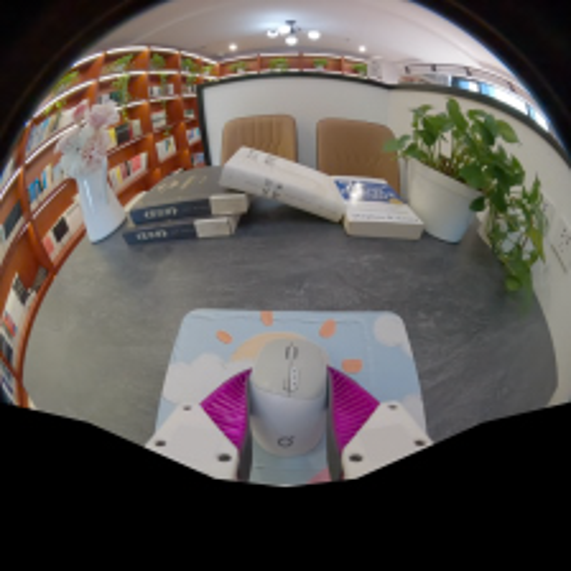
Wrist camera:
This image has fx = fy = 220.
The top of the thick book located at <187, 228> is 3.2 cm above the table.
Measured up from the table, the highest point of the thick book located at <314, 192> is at 10.7 cm.
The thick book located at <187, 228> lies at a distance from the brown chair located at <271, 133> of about 95.4 cm.
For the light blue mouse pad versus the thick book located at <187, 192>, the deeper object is the thick book.
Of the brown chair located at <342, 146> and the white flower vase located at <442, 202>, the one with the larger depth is the brown chair.
